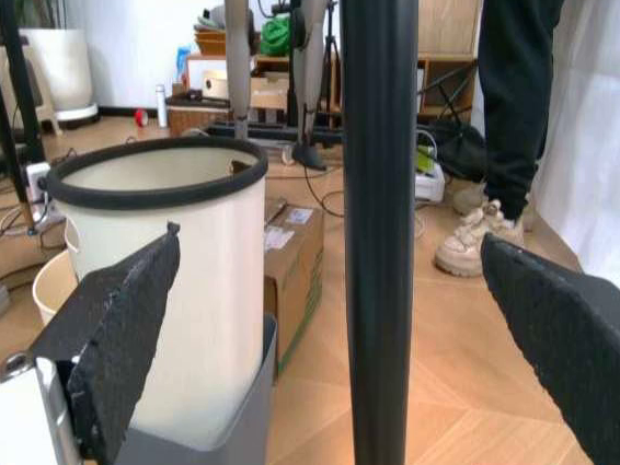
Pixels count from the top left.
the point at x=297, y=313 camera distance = 78.7 cm
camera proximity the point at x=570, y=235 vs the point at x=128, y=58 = the point at x=570, y=235
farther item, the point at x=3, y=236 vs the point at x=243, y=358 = the point at x=3, y=236
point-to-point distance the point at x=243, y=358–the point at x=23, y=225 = 132.7 cm
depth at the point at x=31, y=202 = 121.3 cm
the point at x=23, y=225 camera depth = 125.8 cm
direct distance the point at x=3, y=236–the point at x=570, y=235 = 185.6 cm
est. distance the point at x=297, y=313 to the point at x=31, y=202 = 108.2 cm
